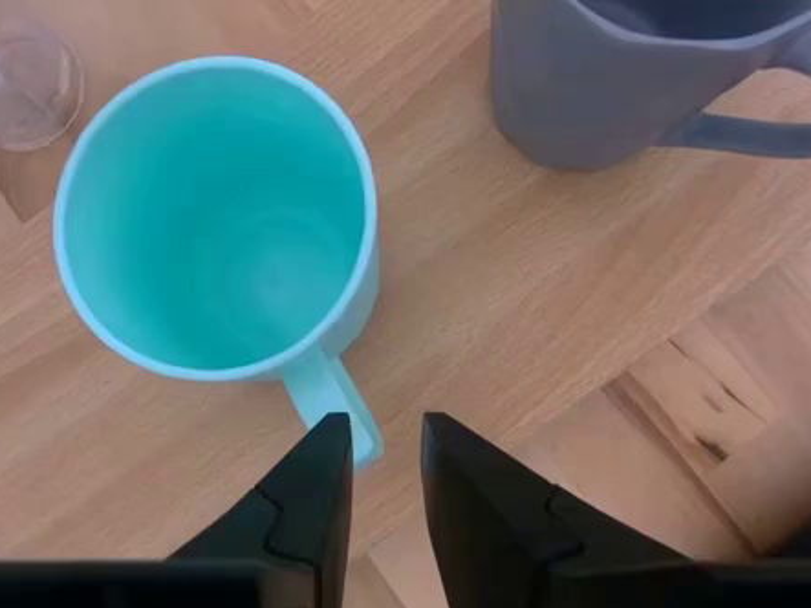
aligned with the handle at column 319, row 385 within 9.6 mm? no
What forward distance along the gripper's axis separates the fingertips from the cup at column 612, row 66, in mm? 67 mm
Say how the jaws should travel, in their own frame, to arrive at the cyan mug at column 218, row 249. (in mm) left by 58 mm, up by 5 mm, forward by 132 mm
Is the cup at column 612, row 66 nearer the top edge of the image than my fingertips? yes
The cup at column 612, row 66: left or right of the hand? right
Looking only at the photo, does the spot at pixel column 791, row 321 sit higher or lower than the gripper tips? higher
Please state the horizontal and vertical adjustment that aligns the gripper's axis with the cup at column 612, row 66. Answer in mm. right by 58 mm, up by 67 mm
